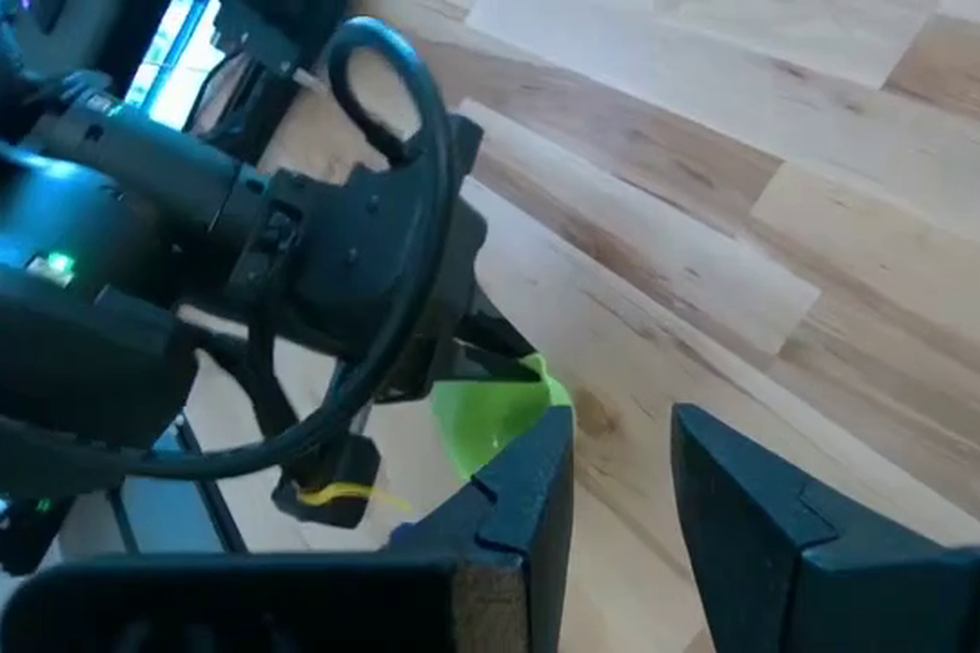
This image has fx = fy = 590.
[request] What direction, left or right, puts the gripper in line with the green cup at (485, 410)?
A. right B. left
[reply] B. left
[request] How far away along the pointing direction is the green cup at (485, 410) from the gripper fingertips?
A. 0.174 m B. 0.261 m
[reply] A. 0.174 m
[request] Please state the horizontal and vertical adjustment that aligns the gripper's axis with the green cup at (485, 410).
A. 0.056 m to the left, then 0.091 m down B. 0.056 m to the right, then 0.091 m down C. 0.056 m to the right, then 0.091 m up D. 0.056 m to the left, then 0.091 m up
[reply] A. 0.056 m to the left, then 0.091 m down
